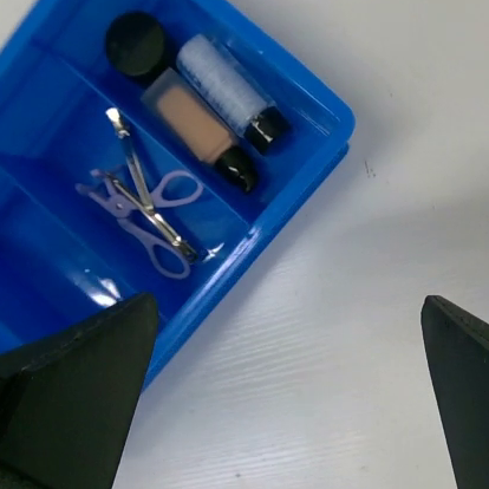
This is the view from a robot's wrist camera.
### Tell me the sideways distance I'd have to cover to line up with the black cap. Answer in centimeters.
Left 4.4 centimeters.

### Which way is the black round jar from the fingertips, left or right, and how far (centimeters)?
Left 11.4 centimeters.

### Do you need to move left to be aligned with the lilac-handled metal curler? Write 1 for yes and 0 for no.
1

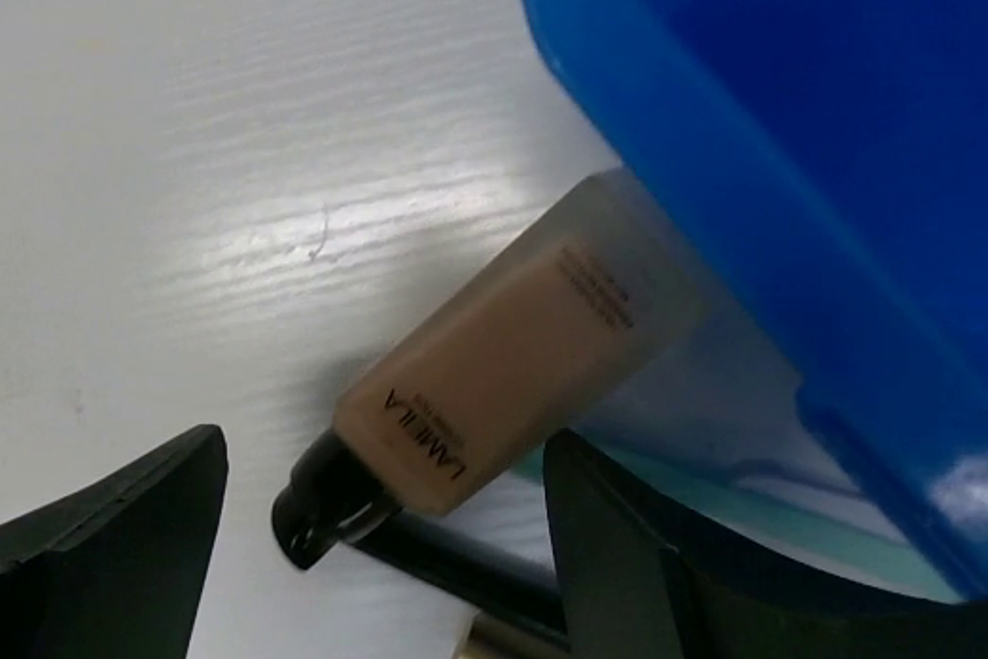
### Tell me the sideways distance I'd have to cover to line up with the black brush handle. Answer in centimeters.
Right 2.0 centimeters.

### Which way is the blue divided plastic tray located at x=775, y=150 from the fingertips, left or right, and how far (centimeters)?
Right 4.1 centimeters.

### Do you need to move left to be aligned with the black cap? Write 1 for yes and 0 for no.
1

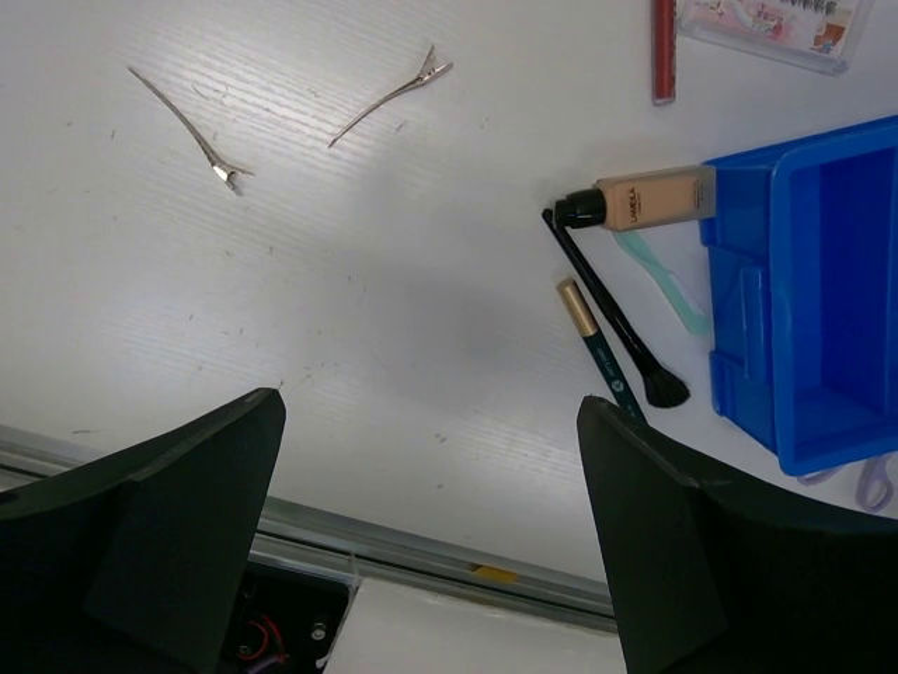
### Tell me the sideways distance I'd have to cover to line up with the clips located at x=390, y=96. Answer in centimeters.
Left 3.0 centimeters.

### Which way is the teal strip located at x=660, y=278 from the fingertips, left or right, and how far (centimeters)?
Right 15.0 centimeters.

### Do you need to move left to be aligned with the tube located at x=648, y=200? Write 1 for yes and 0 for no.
0

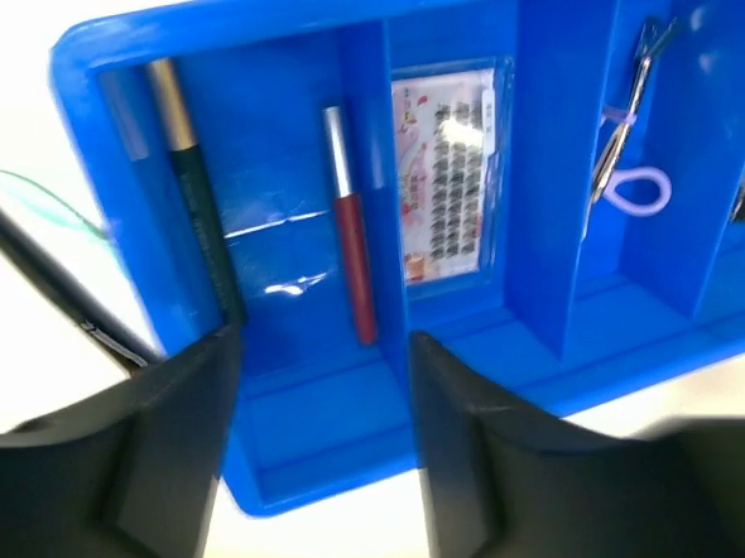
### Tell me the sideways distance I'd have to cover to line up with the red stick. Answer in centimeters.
Right 1.1 centimeters.

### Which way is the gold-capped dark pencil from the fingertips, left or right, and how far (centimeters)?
Left 5.4 centimeters.

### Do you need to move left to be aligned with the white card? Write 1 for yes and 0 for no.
0

